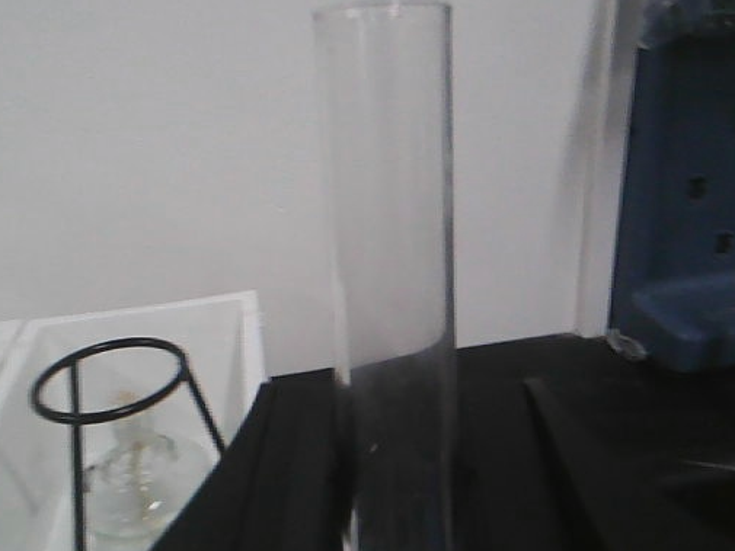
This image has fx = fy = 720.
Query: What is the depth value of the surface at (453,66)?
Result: I'd estimate 0.555 m.
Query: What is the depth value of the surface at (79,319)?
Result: I'd estimate 0.510 m.
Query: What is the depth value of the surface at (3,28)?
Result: I'd estimate 0.496 m.
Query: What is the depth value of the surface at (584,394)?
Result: I'd estimate 0.586 m.
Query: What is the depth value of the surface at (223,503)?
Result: I'd estimate 0.082 m.
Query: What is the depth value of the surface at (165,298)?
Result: I'd estimate 0.592 m.
